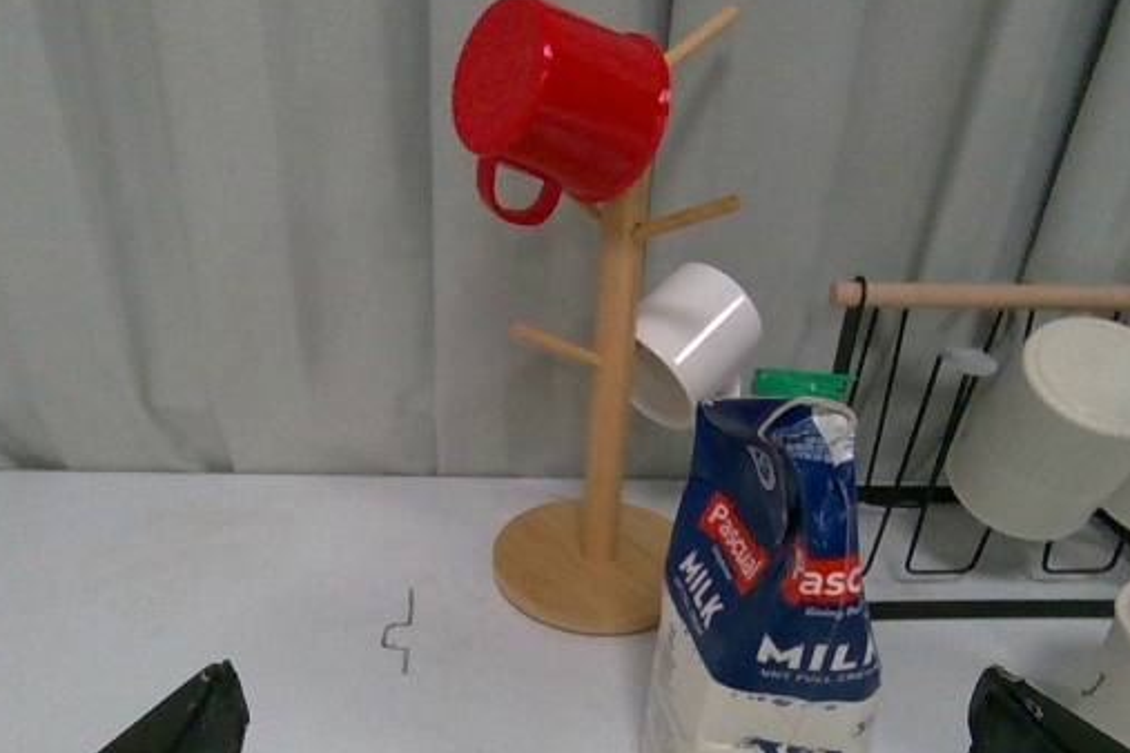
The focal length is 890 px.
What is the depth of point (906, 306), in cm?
47.1
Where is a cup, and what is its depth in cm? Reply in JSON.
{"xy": [560, 94], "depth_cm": 34.1}
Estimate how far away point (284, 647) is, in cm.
48.3
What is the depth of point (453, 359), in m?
0.56
